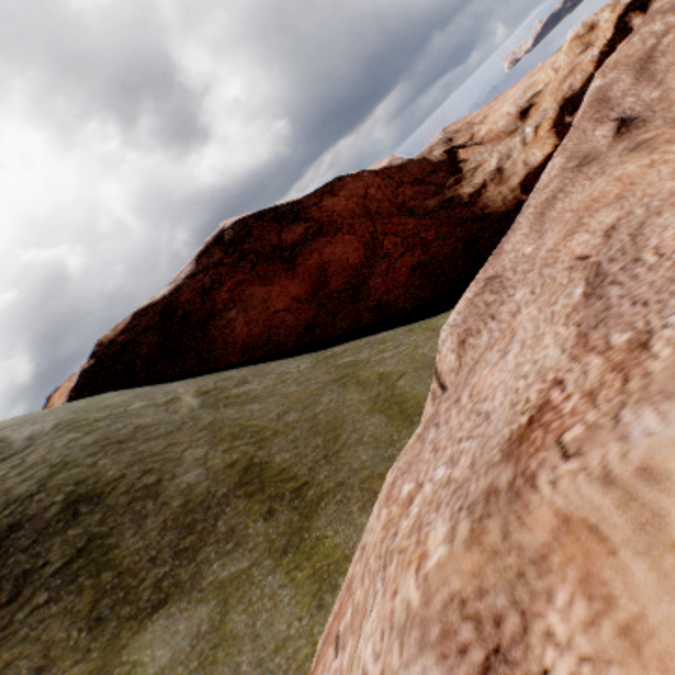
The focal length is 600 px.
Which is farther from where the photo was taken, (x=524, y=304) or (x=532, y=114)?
(x=532, y=114)

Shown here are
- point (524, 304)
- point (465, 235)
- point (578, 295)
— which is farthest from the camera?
point (465, 235)

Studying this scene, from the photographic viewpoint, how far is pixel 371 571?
754 cm

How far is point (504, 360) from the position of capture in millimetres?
9126

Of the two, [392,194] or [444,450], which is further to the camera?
[392,194]

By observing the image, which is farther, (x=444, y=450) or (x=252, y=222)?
(x=252, y=222)

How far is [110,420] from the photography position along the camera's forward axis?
1914 cm

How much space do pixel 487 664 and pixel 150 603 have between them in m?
8.66

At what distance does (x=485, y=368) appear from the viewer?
967 centimetres

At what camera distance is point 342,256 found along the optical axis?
91.8 ft

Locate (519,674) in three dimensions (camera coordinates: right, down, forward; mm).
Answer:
(1310, 2304, 4457)

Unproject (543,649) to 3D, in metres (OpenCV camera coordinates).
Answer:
(1.50, 2.17, 4.47)

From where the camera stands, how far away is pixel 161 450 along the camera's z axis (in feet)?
53.2

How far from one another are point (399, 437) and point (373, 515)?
11.6 feet

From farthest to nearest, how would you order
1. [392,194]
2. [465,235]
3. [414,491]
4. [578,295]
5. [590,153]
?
1. [392,194]
2. [465,235]
3. [590,153]
4. [578,295]
5. [414,491]

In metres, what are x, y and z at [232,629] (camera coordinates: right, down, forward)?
(-1.47, 4.31, 10.34)

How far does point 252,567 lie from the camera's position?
37.6 feet

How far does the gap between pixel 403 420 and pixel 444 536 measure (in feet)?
23.8

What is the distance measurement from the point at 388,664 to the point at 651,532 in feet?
8.32

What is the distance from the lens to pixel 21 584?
13.7 meters

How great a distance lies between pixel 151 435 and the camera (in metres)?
17.3

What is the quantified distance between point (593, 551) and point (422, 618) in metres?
1.57

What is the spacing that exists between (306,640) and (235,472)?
5381 millimetres
